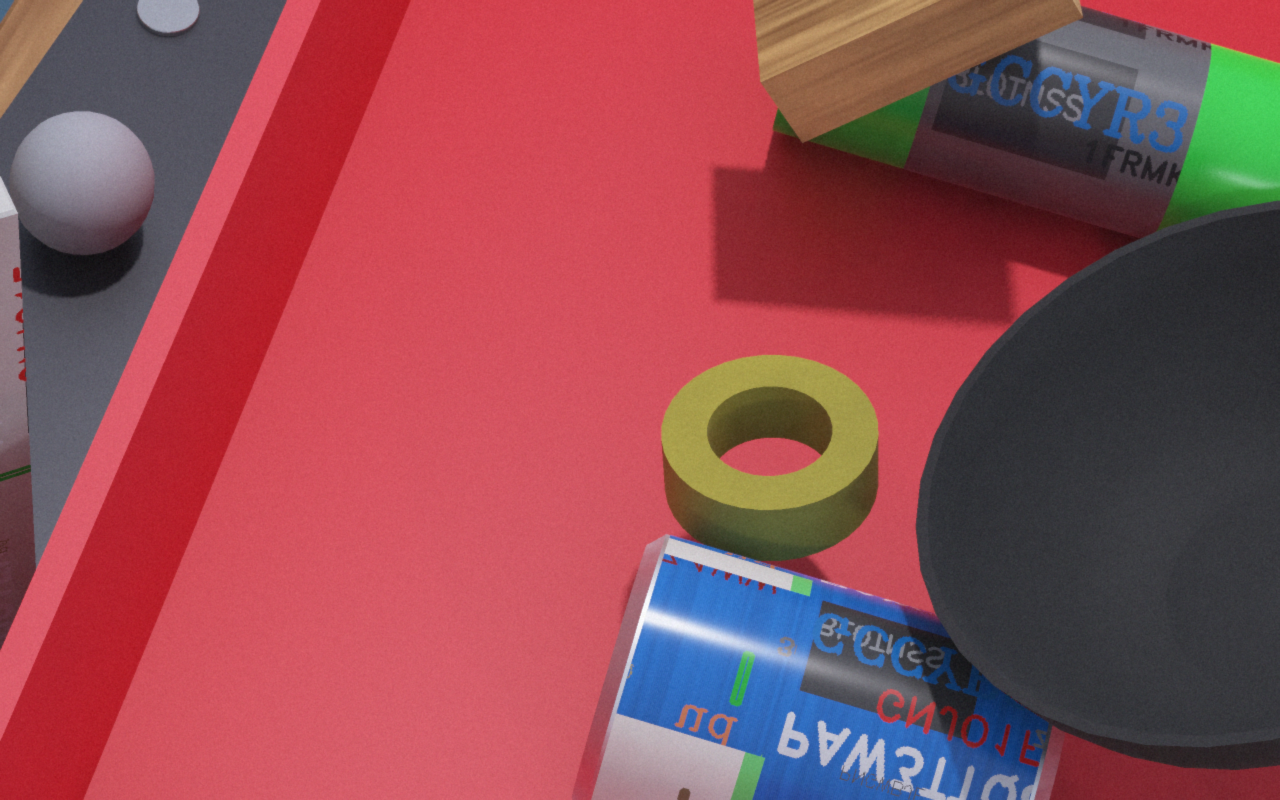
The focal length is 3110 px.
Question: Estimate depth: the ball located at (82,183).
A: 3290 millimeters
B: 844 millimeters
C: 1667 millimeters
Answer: B

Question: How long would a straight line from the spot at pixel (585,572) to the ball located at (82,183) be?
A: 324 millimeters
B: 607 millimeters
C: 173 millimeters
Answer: C

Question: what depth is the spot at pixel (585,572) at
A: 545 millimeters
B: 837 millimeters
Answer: B

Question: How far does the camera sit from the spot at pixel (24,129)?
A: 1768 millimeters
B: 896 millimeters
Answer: B

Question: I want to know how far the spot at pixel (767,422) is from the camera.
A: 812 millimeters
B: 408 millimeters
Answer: A

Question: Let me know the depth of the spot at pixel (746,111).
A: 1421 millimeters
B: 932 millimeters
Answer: B

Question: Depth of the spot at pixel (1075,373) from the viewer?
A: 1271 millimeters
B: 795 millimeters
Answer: B

